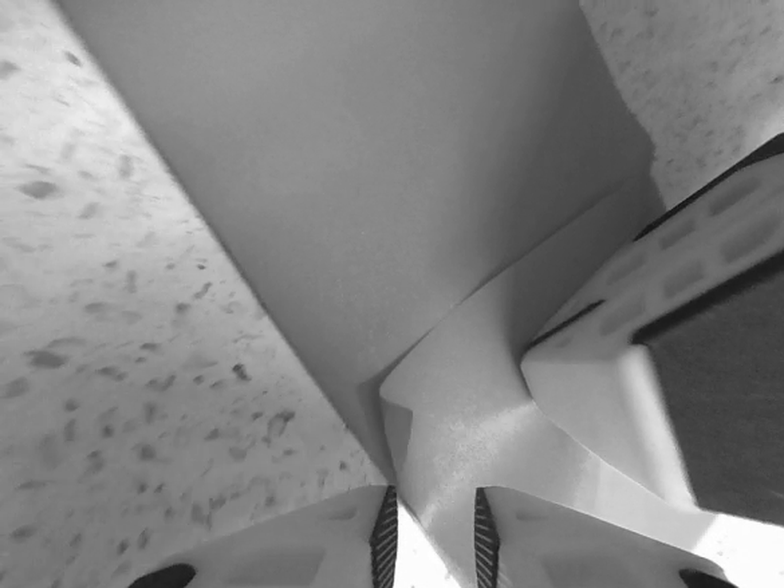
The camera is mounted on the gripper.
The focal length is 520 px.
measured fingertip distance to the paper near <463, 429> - 0.024m
